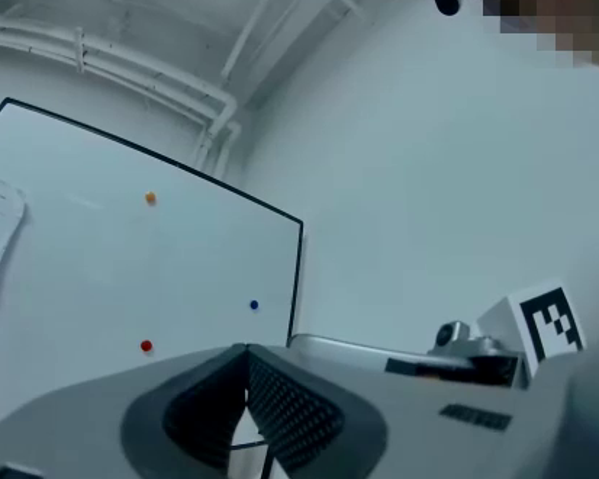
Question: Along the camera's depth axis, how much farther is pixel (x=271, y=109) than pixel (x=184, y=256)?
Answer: 121.3cm

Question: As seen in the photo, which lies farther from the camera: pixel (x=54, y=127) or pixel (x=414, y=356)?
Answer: pixel (x=54, y=127)

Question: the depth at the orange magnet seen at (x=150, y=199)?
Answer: 52.0cm

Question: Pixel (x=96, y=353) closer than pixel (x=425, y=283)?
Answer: yes

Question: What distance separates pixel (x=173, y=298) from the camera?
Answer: 52.1cm

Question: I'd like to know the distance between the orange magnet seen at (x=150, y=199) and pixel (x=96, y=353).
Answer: 44.5cm

